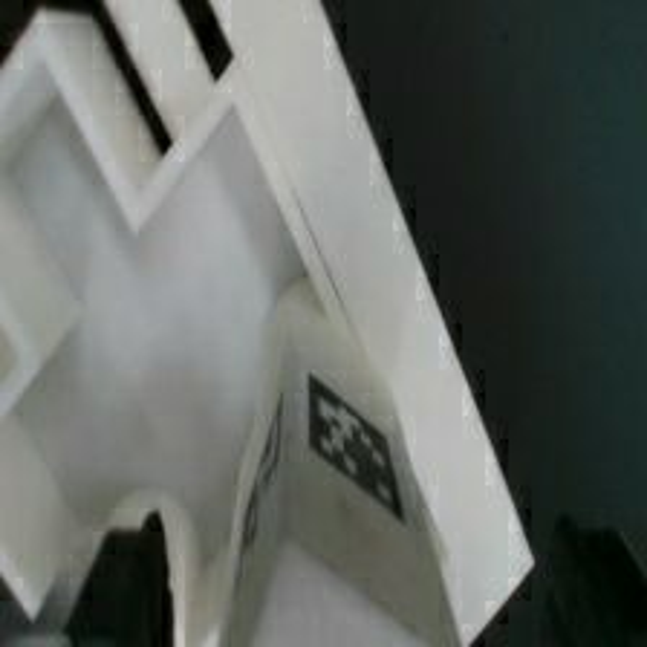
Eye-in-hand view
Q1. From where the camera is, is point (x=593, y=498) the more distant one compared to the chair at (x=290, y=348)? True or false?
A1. true

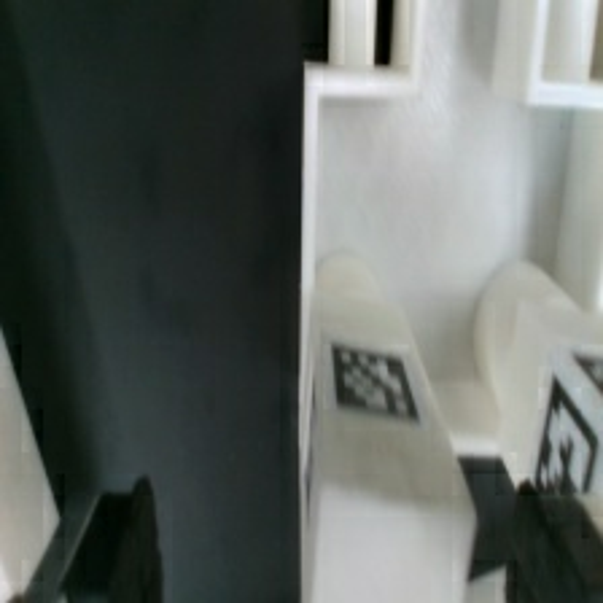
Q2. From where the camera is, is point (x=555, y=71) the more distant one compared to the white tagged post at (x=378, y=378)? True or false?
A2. true

